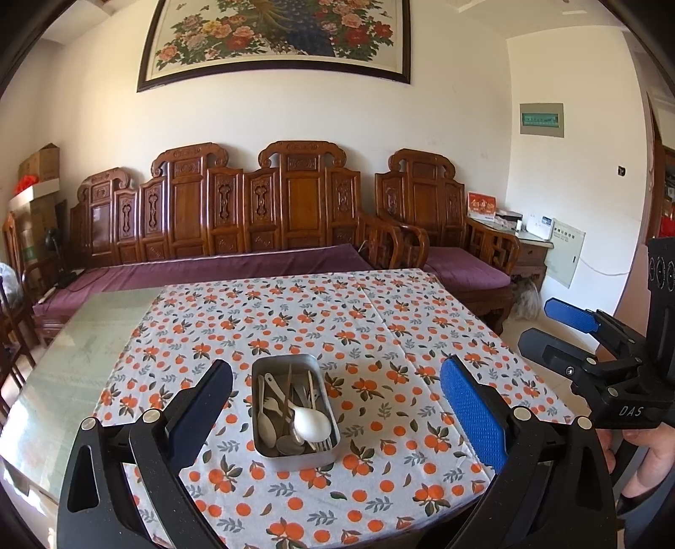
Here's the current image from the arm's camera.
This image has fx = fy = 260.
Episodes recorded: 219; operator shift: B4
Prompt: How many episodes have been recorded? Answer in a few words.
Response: 219 episodes

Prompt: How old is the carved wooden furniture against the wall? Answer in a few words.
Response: Can't tell from the photo.

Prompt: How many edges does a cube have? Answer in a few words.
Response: Twelve edges

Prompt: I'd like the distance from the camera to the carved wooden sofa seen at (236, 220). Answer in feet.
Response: 4.6

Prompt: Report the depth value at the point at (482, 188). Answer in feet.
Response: 5.8

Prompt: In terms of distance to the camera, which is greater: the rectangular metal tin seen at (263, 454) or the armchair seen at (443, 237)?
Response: armchair

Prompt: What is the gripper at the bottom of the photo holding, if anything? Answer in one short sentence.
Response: The gripper is open and holding nothing.

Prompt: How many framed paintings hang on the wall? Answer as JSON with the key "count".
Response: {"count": 1}

